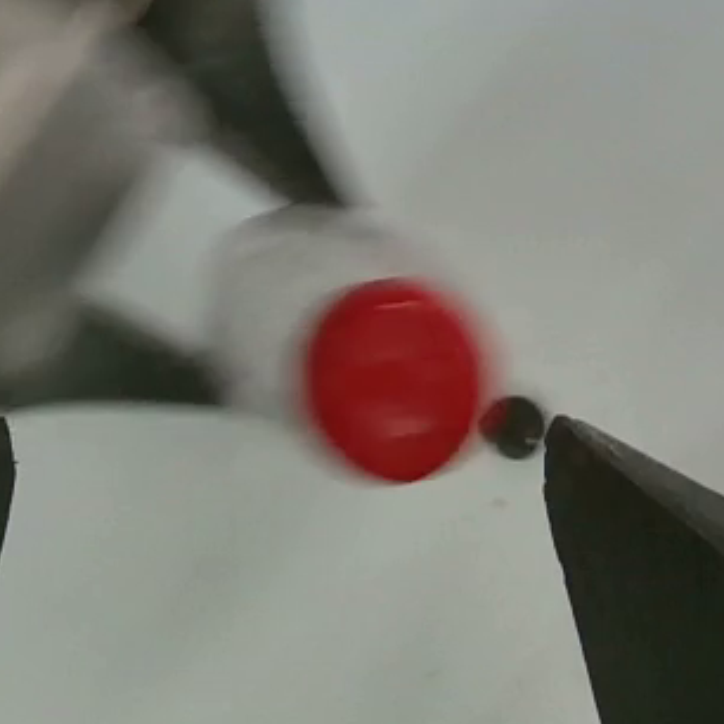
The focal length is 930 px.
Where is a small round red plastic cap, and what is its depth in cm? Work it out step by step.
Pixel: (393, 375)
Edge pixels: (327, 309), (464, 446)
Span in the image = √((464 − 327)² + (446 − 309)²) = 194 px
Physical span ≈ 3.0 cm
Distance = focal length × physical span ÷ span in the image = 930 × 3.0 ÷ 194 = 14.4 cm
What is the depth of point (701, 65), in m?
0.571
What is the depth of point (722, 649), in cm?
8.9
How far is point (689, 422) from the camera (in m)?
0.463
